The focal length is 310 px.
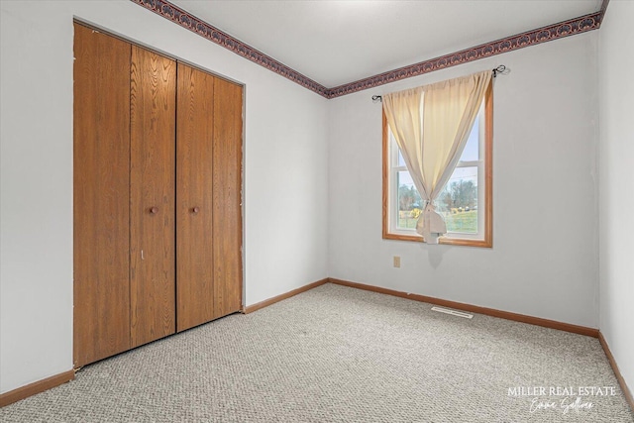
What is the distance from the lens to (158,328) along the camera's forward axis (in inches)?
90.1

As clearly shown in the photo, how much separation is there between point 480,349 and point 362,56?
2802mm

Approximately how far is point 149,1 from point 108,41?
1.42 ft

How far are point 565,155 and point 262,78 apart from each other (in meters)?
2.77

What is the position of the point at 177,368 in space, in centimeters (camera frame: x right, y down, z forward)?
(-88, 99, 193)

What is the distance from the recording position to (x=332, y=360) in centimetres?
205

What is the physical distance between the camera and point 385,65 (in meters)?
3.29

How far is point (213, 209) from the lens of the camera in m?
2.67

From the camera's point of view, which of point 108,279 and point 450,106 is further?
point 450,106

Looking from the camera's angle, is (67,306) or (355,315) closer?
(67,306)

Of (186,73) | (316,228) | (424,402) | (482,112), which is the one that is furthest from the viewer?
(316,228)

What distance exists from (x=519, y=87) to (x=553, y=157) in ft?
2.22

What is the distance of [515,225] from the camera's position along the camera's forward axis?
2707 millimetres

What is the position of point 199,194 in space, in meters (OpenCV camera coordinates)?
(-0.98, -0.14, 2.55)

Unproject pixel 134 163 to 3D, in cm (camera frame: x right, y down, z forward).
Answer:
(-128, -33, 214)

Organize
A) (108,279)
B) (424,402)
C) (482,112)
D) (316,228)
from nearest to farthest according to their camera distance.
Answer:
(424,402)
(108,279)
(482,112)
(316,228)

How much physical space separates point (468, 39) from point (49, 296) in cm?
365

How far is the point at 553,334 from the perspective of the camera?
2.43 metres

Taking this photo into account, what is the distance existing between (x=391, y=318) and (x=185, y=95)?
2603 mm

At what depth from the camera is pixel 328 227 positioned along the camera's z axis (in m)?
4.04

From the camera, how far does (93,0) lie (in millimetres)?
1899

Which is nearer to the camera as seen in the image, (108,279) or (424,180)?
(108,279)

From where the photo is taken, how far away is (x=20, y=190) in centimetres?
163
